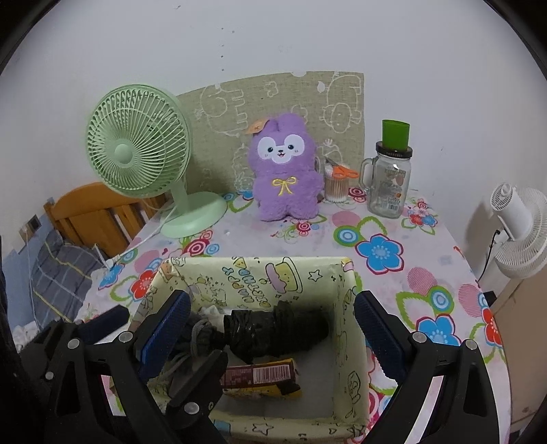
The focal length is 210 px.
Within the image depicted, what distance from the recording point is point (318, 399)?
0.158 metres

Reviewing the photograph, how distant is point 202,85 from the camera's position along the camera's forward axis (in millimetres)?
379

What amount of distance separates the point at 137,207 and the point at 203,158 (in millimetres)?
319

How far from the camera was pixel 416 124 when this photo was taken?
364 millimetres

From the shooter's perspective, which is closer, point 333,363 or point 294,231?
point 333,363

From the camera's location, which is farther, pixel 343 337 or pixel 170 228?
pixel 170 228

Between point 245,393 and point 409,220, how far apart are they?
1.351 feet

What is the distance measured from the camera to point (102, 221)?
2.126 ft

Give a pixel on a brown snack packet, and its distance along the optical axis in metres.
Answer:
(260,374), 0.145 metres

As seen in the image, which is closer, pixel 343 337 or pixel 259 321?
pixel 343 337

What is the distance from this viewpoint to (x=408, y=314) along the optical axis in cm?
21.8

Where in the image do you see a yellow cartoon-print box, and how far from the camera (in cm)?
[260,277], 20.8 cm

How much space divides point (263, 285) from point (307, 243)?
16.3cm

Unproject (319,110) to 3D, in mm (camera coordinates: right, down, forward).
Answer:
(105, -271, 396)

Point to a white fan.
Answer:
[520,225]

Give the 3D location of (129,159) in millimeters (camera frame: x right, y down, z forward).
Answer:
(-228, -120, 266)

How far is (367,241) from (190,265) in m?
0.282

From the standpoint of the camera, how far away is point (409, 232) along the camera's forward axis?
33.7 cm

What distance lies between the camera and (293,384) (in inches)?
5.59

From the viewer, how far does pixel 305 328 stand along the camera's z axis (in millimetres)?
187
